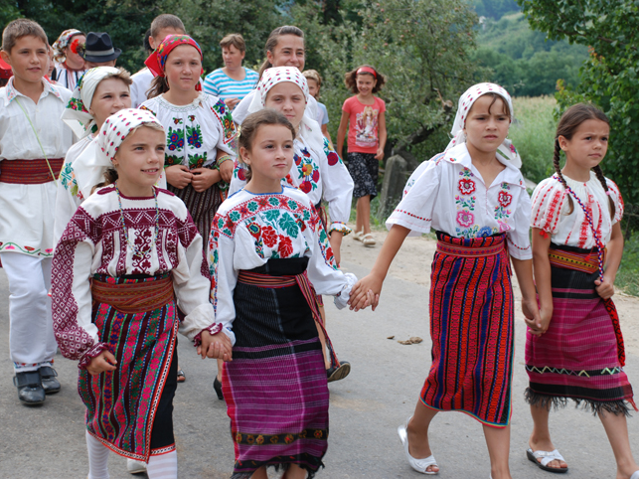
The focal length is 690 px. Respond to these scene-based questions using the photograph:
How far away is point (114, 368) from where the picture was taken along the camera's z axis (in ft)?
9.19

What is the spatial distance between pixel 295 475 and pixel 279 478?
0.47m

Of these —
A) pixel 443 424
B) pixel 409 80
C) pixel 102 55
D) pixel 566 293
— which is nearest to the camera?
pixel 566 293

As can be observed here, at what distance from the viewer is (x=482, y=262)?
3.18 meters

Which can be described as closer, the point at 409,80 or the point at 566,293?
the point at 566,293

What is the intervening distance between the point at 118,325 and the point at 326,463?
1352 mm

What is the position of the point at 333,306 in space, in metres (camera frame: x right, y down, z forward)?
(0.13, 0.63, 6.42)

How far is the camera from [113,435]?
291 cm

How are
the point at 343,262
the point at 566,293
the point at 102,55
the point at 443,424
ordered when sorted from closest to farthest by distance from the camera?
the point at 566,293, the point at 443,424, the point at 102,55, the point at 343,262

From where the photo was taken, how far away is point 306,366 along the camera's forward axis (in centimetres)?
297

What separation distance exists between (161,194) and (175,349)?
2.25ft

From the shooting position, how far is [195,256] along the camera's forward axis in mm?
3071

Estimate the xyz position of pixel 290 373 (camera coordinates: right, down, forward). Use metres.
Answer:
(-0.12, 0.57, 2.93)

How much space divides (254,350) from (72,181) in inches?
49.0

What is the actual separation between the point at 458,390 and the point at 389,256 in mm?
708

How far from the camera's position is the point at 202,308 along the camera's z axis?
2.95 metres

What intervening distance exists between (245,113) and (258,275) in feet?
5.68

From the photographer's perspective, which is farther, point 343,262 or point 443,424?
point 343,262

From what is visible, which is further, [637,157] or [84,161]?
[637,157]

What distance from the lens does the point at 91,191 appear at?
123 inches

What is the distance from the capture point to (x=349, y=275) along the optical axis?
10.7 ft

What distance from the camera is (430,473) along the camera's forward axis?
11.3 feet

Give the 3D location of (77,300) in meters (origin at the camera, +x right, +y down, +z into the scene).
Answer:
(-0.99, 0.25, 2.82)
